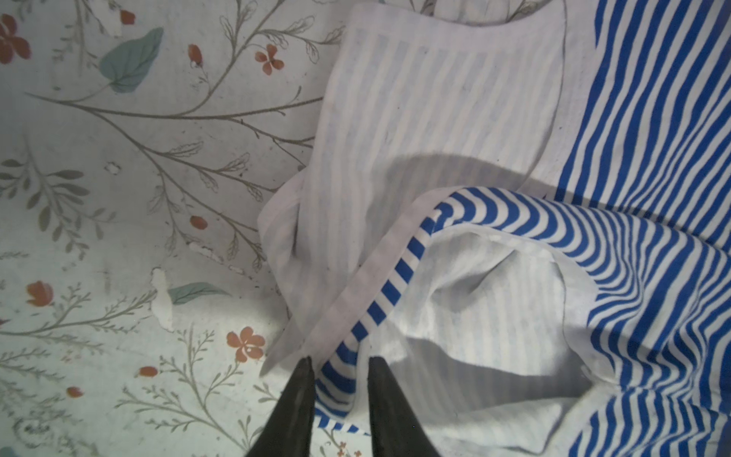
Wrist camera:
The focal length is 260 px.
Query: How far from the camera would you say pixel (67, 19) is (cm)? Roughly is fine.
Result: 11
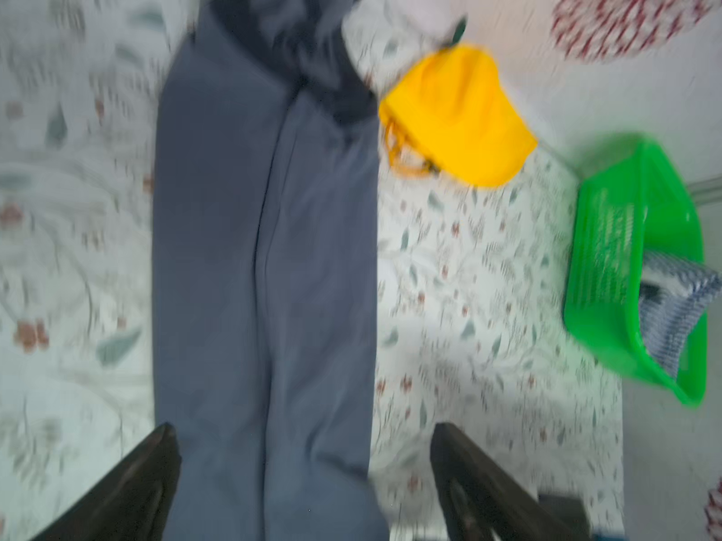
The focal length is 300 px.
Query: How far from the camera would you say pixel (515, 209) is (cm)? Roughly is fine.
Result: 50
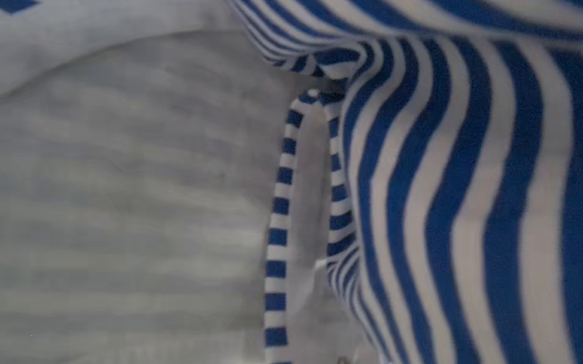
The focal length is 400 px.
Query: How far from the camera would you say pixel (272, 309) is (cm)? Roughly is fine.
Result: 11
